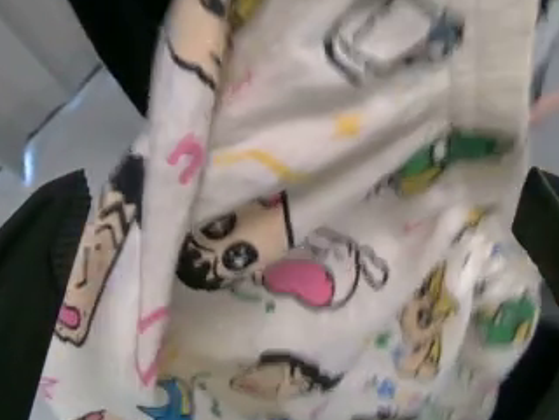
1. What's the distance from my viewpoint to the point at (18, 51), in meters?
1.389 meters
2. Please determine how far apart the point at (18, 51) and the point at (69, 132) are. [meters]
0.241 meters
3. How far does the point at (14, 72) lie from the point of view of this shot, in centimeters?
141.5 centimeters
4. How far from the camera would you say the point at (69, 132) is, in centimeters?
151.6 centimeters
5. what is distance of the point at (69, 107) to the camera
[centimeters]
155.5 centimeters
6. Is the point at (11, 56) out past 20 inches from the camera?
yes
